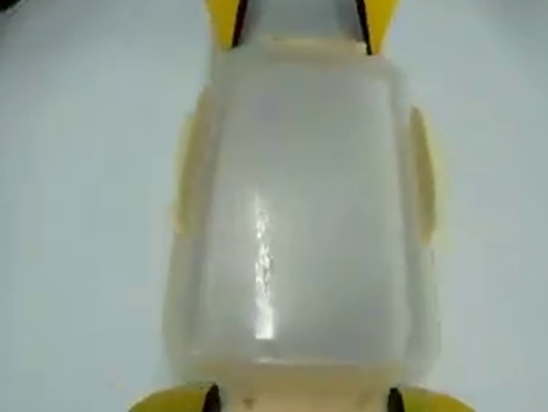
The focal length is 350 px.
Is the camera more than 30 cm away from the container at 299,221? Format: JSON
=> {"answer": false}
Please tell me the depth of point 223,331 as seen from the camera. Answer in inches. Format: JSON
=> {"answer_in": 5}
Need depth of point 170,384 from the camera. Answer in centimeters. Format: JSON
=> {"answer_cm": 12}
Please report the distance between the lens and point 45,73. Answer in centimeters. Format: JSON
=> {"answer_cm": 20}
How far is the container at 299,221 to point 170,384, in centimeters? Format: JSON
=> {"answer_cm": 9}
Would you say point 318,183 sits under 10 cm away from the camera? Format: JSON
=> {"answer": false}
